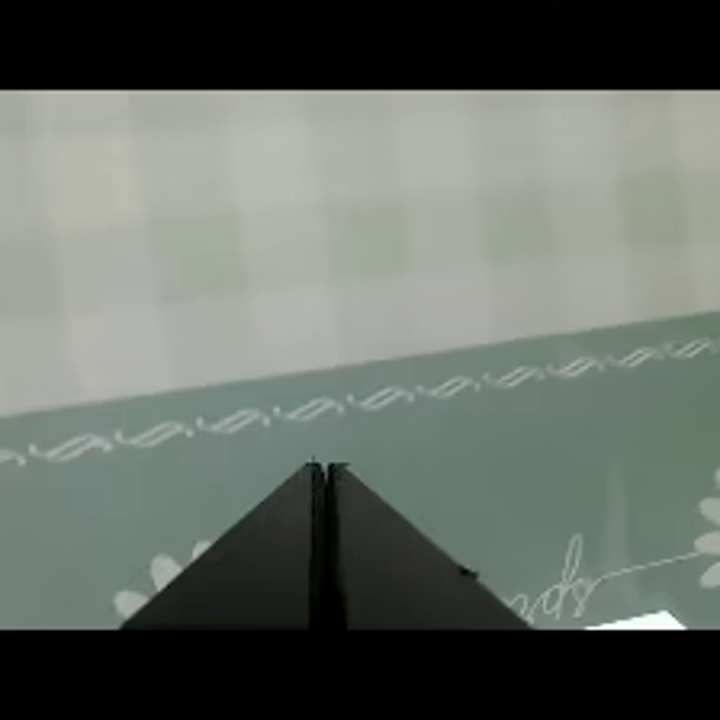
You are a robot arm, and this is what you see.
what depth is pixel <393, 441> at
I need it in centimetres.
roughly 37.4 cm
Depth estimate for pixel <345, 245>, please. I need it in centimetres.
roughly 36.7 cm
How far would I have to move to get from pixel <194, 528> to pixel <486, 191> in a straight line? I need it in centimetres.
roughly 21.8 cm
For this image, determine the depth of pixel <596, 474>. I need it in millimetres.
roughly 406 mm
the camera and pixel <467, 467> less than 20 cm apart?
no
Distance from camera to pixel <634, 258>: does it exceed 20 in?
no
